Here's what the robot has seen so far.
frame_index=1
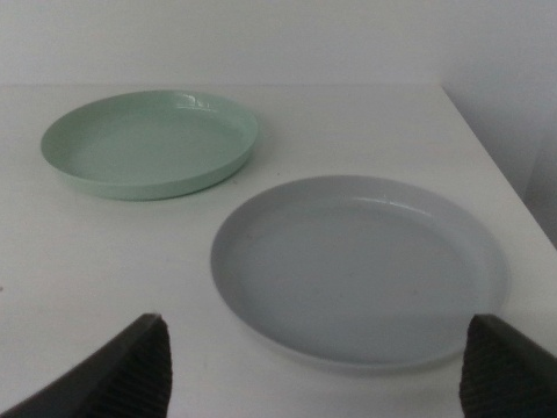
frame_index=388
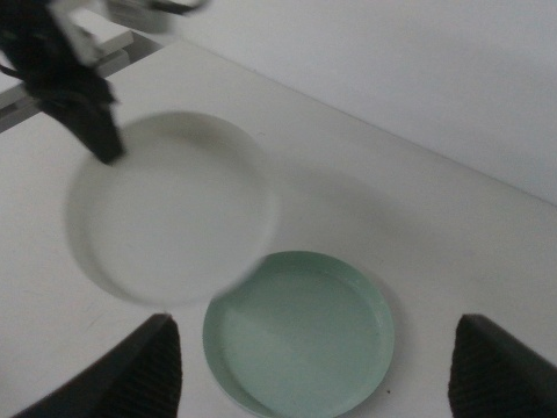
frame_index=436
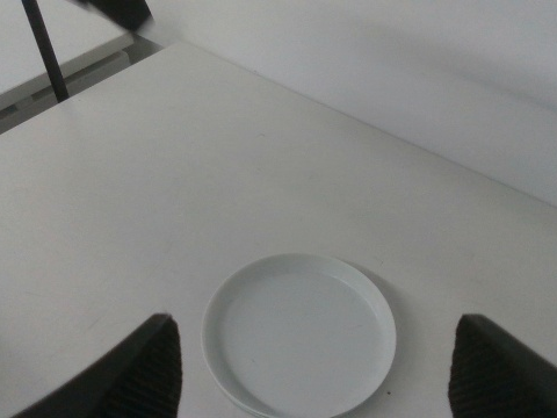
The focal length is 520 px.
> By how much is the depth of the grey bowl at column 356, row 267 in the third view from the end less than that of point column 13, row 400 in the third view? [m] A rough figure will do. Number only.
0.12
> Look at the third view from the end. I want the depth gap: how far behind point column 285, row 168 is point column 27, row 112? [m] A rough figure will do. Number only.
0.09
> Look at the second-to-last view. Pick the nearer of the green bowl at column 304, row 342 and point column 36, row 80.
point column 36, row 80
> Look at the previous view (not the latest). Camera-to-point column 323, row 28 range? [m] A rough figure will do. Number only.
0.73
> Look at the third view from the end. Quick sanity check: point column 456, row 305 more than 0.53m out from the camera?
no
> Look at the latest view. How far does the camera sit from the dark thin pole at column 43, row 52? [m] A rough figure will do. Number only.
0.77
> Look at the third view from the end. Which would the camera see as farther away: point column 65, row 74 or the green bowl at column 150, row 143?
point column 65, row 74
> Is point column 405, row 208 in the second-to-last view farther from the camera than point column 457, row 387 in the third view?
yes
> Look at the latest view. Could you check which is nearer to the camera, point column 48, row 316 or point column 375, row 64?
point column 48, row 316
